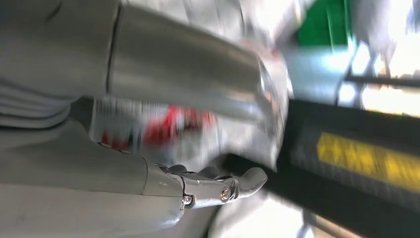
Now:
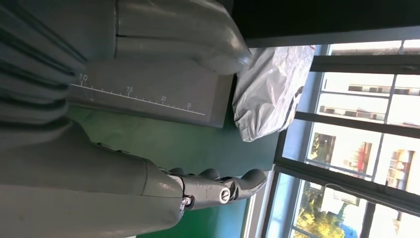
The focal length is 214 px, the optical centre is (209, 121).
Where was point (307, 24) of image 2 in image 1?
[302, 198]
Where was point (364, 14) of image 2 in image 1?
[368, 222]
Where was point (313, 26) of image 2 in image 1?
[309, 204]
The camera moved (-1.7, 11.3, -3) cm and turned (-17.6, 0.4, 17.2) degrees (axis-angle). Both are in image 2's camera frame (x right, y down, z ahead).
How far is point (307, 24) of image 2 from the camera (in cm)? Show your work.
In image 1: (302, 198)
Lens distortion: small
Without the rotation = (302, 198) rotated by (17.6, -0.4, -17.2) degrees = (305, 101)
Parallax in y = 101 − 24 = 77 px
Pixels from centre = 101 − 121 = -20 px
Depth = (focal length × move down − pixels from centre × move ahead) / parallax = (214 × 11.3 − (-20) × (-3)) / 77 = (2418.2 − 60) / 77 = 2358.2 / 77 = 30.6 cm
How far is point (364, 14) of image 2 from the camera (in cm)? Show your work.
In image 1: (368, 222)
Lens distortion: small
Without the rotation = (368, 222) rotated by (17.6, -0.4, -17.2) degrees = (369, 104)
Parallax in y = 104 − 14 = 90 px
Pixels from centre = 104 − 121 = -17 px
Depth = (focal length × move down − pixels from centre × move ahead) / parallax = (214 × 11.3 − (-17) × (-3)) / 90 = (2418.2 − 51) / 90 = 2367.2 / 90 = 26.3 cm
